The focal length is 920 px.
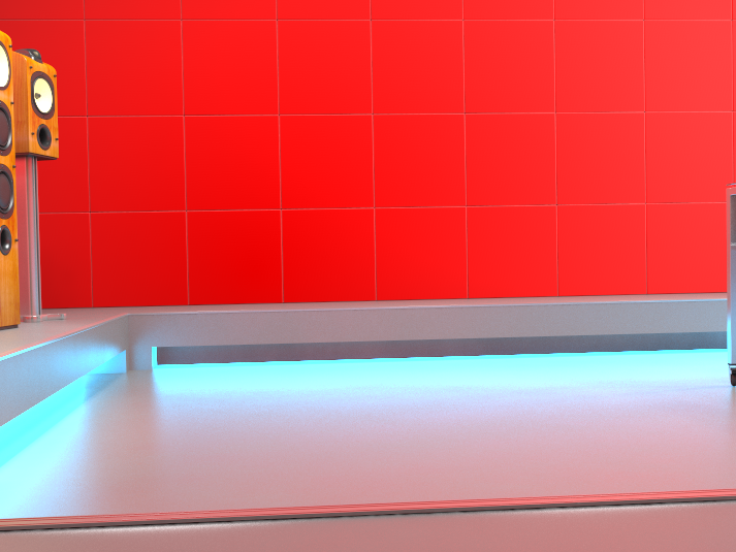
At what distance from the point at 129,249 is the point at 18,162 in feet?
4.25

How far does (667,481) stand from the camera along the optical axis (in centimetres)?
181

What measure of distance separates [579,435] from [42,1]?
3.73 metres

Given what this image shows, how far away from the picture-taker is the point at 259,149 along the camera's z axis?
484 cm

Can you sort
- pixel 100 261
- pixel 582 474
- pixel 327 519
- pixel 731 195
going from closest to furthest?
pixel 327 519 < pixel 582 474 < pixel 731 195 < pixel 100 261

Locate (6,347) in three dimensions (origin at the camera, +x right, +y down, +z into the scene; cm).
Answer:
(-91, 18, 226)

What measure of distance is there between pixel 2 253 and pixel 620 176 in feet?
11.1

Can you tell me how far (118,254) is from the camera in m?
4.75

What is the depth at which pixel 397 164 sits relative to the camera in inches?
194

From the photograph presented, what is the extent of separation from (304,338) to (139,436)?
1.75 meters

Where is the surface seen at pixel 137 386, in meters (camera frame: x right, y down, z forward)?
(-0.87, 0.42, 3.42)

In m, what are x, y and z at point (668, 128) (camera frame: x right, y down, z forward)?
(1.64, -0.81, 5.12)

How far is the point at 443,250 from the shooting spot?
497 centimetres

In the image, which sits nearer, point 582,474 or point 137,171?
point 582,474

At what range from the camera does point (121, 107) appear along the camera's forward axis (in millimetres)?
4750

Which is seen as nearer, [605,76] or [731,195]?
[731,195]

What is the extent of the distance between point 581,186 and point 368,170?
117cm

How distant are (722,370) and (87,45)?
135 inches

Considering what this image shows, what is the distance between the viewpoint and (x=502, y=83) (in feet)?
16.4

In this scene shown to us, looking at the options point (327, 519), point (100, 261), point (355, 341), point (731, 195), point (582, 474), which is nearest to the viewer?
point (327, 519)

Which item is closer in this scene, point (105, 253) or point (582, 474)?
point (582, 474)

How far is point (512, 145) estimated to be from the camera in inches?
197

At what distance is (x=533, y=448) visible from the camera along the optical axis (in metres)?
2.15
